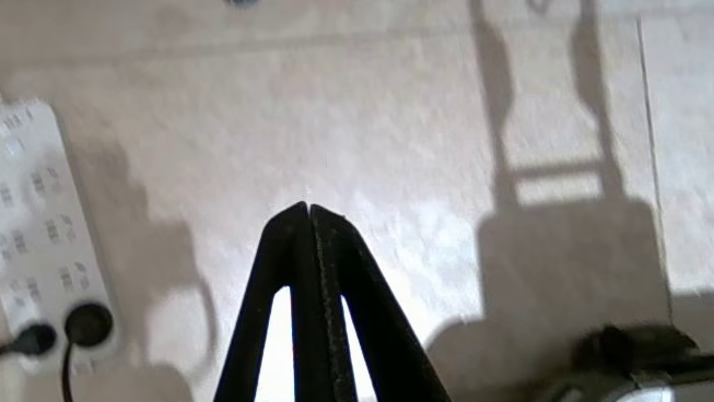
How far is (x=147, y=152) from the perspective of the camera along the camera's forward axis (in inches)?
23.43

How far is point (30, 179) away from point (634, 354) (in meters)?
0.473

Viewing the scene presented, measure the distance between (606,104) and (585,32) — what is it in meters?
0.066

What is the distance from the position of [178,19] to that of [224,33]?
41 mm

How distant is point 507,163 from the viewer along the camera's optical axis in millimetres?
657

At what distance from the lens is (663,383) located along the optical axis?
0.423 m

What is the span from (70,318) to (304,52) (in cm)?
29.8

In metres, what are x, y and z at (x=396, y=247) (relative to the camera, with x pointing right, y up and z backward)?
(0.032, -0.041, -0.632)

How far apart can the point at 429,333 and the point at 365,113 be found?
0.654 ft

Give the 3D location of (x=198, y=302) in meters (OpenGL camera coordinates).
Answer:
(-0.136, -0.086, -0.593)

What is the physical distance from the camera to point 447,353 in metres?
0.634

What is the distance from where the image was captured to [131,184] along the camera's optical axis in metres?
0.590

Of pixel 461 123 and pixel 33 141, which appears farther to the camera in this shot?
pixel 461 123

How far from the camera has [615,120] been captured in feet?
2.219

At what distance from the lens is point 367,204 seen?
63.1cm

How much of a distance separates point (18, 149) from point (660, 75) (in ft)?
1.824

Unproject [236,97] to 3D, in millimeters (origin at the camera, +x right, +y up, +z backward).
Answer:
(-105, 89, -615)

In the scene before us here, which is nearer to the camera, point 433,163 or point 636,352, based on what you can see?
point 636,352

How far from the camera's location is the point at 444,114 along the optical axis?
650mm

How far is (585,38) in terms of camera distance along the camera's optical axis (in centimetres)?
67.7

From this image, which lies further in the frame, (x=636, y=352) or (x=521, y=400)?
(x=521, y=400)
